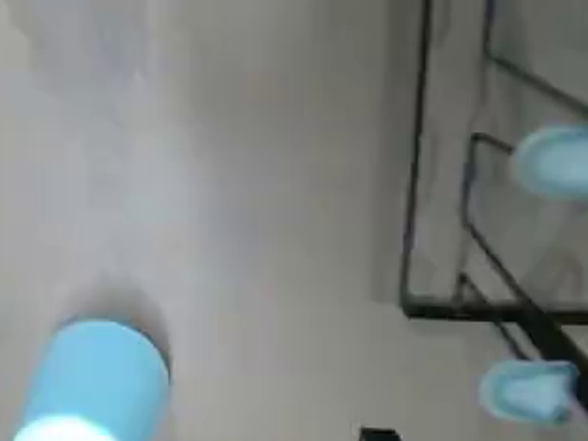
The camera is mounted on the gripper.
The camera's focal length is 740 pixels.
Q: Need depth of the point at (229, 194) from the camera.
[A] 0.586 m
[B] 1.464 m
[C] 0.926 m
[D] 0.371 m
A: D
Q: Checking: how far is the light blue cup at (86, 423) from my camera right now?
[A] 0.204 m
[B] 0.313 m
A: B
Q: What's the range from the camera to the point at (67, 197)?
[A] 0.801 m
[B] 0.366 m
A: B
